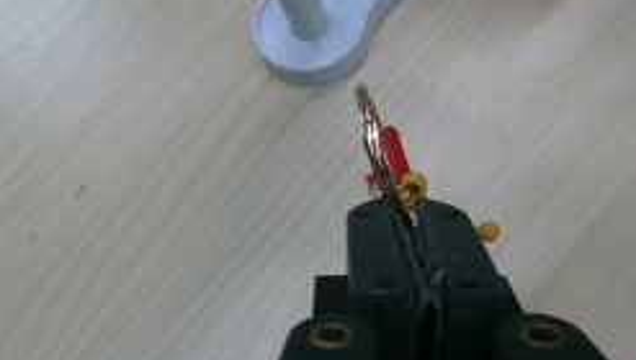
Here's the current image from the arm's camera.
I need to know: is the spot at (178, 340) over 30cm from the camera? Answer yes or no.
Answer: No
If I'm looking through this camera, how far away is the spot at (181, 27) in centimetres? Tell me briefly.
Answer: Somewhere near 31.8cm.
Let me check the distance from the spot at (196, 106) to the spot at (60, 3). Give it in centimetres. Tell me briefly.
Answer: approx 11.8cm
